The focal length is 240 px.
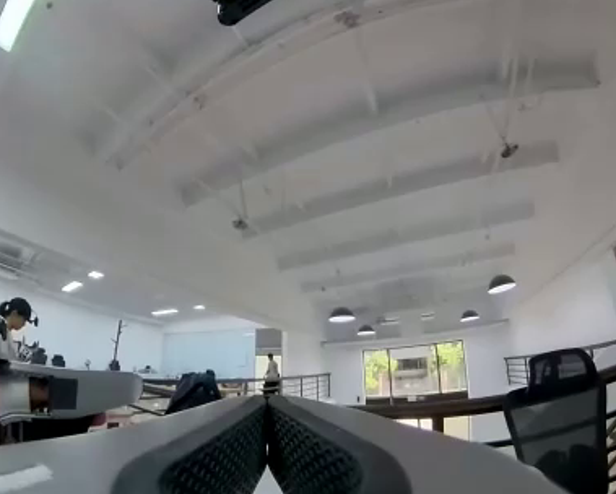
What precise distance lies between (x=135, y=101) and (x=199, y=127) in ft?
2.286

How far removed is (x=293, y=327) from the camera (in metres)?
5.849

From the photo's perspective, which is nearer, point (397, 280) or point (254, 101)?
point (254, 101)

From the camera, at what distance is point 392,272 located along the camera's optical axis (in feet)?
17.709

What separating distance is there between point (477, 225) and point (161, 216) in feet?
17.003

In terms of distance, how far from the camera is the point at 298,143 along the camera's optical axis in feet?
9.277

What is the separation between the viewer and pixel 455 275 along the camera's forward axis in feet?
17.721

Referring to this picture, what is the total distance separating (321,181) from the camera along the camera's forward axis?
3.475 metres

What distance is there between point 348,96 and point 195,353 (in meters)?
6.327

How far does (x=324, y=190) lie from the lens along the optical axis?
3669 millimetres

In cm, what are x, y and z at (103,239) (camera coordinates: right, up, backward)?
(-234.7, 14.0, -226.5)

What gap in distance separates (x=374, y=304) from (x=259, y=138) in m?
5.319

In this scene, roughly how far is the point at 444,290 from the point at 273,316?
4336 millimetres

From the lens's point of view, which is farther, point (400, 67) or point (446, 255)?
point (446, 255)

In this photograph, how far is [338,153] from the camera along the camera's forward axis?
9.979 feet

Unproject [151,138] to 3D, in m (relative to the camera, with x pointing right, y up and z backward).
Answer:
(-1.581, 1.180, -2.171)

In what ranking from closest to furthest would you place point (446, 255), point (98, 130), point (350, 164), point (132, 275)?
1. point (98, 130)
2. point (132, 275)
3. point (350, 164)
4. point (446, 255)

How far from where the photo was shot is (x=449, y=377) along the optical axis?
556.0cm

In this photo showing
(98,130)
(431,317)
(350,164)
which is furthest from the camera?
(431,317)

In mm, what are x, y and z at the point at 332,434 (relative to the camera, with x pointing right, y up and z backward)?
(10, -60, -67)

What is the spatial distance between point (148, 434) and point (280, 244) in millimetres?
4718

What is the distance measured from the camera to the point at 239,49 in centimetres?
163.9
